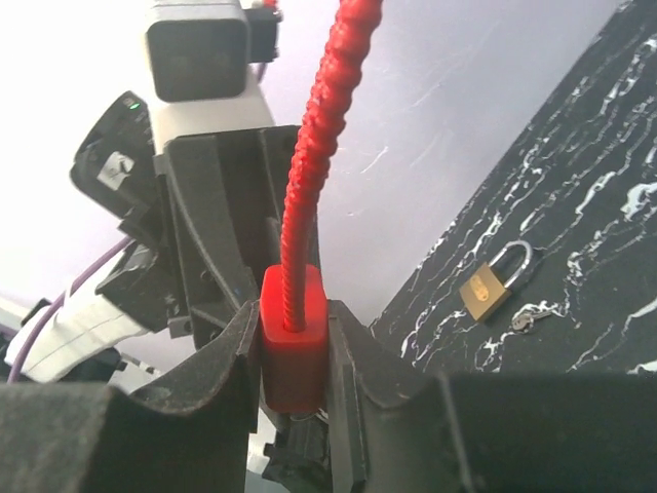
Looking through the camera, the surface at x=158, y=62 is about 18.3 cm away.
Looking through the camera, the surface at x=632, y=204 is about 42.9 cm away.
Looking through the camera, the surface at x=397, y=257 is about 78.8 cm away.
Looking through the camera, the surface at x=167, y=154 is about 18.0 cm away.
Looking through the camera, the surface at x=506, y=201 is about 60.5 cm away.
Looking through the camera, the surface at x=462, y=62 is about 67.2 cm away.
